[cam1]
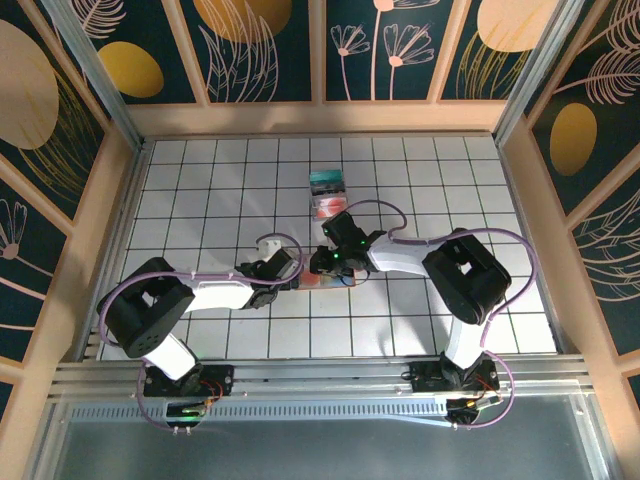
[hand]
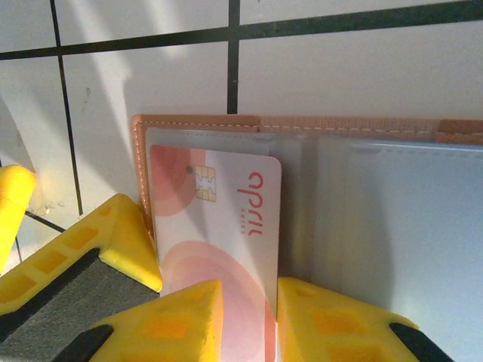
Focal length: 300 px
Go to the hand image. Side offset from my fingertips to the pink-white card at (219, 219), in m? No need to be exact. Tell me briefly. Probably 0.01 meters left.
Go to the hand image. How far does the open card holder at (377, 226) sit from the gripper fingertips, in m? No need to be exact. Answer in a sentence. The gap is 0.05 meters.
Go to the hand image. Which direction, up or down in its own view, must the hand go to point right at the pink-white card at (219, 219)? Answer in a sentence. Shift up, then it points at the pink-white card at (219, 219).
